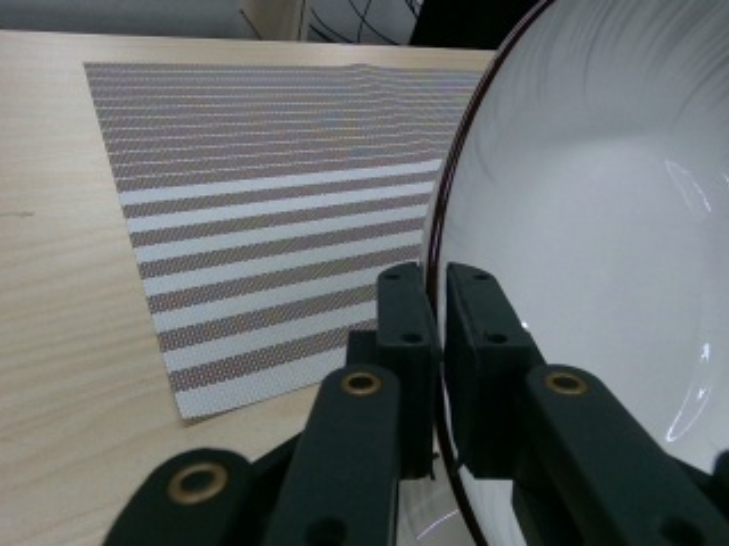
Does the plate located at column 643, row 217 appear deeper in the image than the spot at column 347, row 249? no
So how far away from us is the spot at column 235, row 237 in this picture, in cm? Roughly 28.6 cm from the viewpoint.
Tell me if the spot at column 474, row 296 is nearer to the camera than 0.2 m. yes
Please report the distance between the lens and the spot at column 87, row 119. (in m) The spot at column 87, row 119 sits about 0.327 m away.
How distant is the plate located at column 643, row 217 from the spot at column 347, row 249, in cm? ~17.1 cm
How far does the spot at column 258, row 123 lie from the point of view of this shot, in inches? About 14.6 in from the camera.
